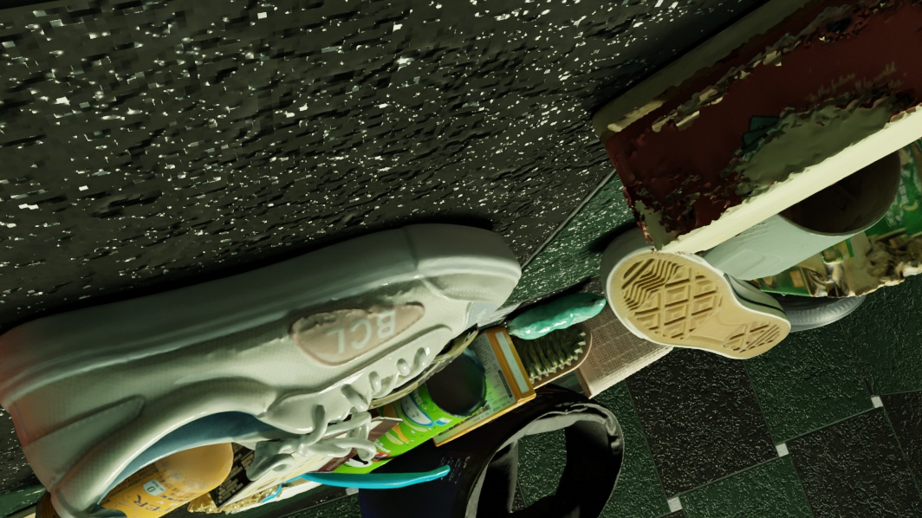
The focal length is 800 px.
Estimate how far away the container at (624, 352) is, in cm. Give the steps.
Opposite edges: (587, 395), (671, 346)
True size parallel to the image plane: about 11.3 cm
Size in the image = sqrt((671 - 587)^2 + (395 - 346)^2) = 97 px
Distance = focal length * true size / size in the image = 800 * 11.3 / 97 = 93.2 cm
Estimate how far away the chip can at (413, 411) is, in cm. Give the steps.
Opposite edges: (334, 472), (482, 366)
True size parallel to the image plane: about 18.0 cm
Size in the image = sqrt((482 - 334)^2 + (472 - 366)^2) = 182 px
Distance = focal length * true size / size in the image = 800 * 18.0 / 182 = 79.1 cm
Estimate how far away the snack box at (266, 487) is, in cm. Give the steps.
Opposite edges: (188, 509), (398, 419)
True size parallel to the image plane: about 19.4 cm
Size in the image = sqrt((398 - 188)^2 + (509 - 419)^2) = 228 px
Distance = focal length * true size / size in the image = 800 * 19.4 / 228 = 68.1 cm
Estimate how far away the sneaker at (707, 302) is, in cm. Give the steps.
Opposite edges: (603, 254), (785, 338)
True size parallel to the image plane: about 16.7 cm
Size in the image = sqrt((785 - 603)^2 + (338 - 254)^2) = 200 px
Distance = focal length * true size / size in the image = 800 * 16.7 / 200 = 66.8 cm
